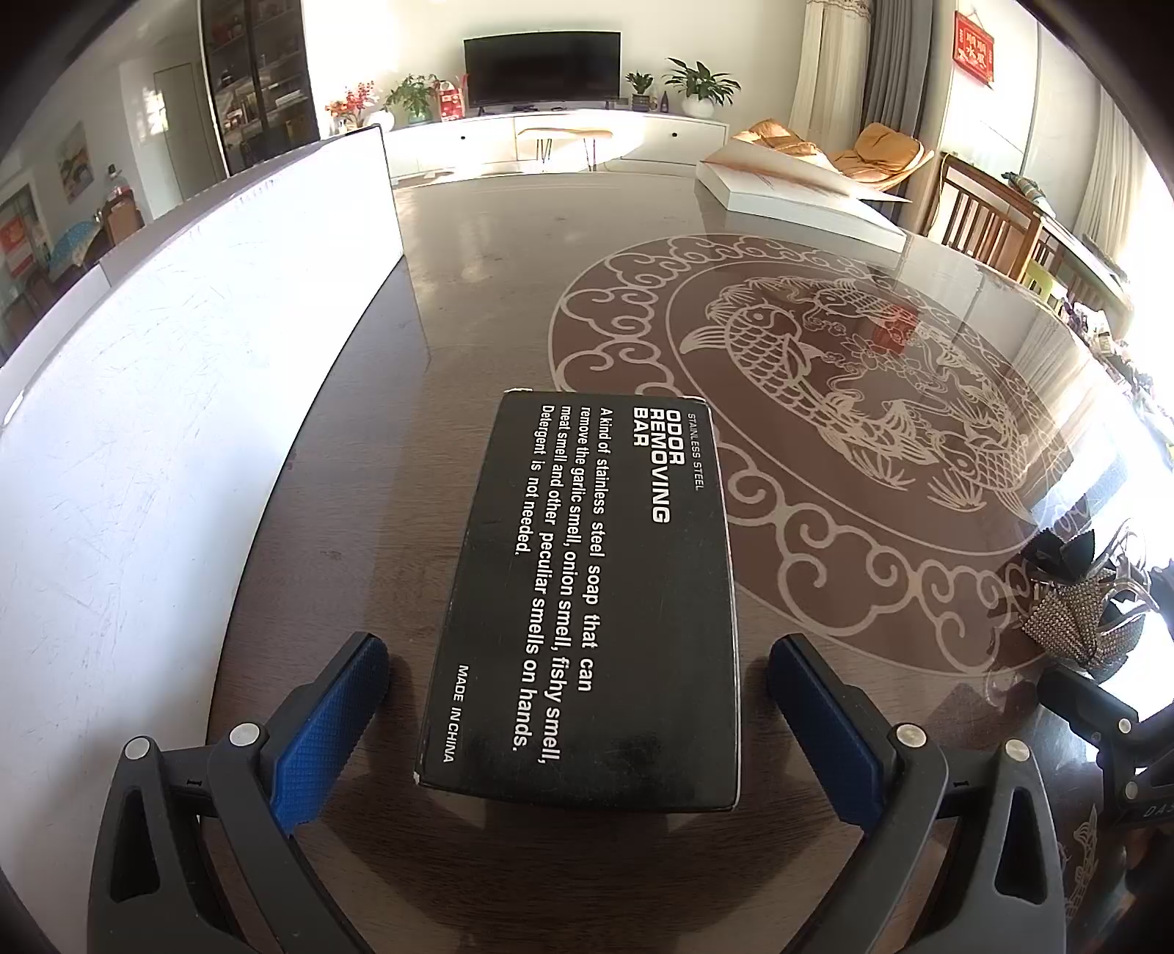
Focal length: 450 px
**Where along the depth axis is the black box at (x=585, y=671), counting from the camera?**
Maybe 7.8 centimeters.

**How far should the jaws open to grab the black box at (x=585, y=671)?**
Around 5.6 centimeters across.

